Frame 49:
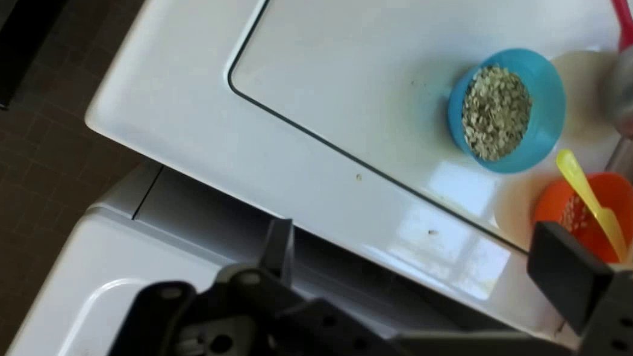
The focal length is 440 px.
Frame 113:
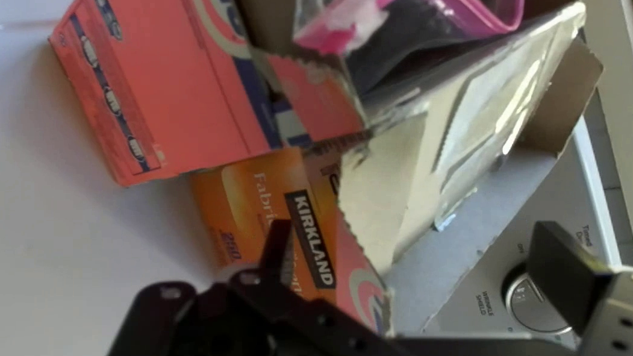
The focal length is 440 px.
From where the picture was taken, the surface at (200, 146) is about 20.2 cm away.
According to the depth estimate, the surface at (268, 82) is 15.1 cm from the camera.
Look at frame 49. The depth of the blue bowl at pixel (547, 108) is 45.2 cm.
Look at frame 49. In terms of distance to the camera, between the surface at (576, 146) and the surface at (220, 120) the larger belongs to the surface at (576, 146).
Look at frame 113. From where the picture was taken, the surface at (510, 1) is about 22.2 cm away.
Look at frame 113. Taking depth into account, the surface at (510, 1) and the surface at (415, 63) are 7.0 cm apart.
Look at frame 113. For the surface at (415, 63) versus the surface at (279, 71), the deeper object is the surface at (415, 63).
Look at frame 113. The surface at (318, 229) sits 23.2 cm from the camera.
